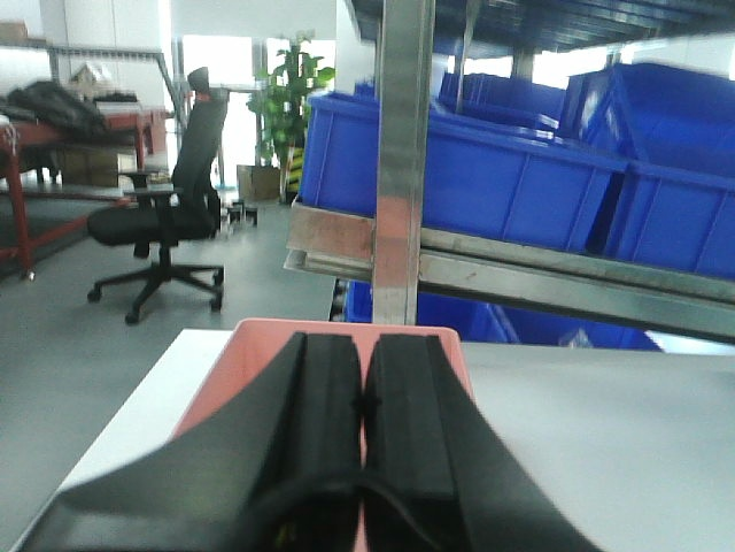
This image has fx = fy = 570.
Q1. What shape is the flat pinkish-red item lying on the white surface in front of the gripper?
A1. Roughly rectangular, with rounded corners

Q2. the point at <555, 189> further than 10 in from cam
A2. yes

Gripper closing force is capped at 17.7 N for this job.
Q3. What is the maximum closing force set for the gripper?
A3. 17.7 N

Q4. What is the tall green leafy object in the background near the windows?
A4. A potted plant

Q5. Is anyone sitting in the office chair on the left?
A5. No, it's empty

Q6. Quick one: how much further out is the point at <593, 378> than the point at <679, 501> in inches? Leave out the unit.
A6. 8

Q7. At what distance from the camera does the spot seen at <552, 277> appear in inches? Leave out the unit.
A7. 32

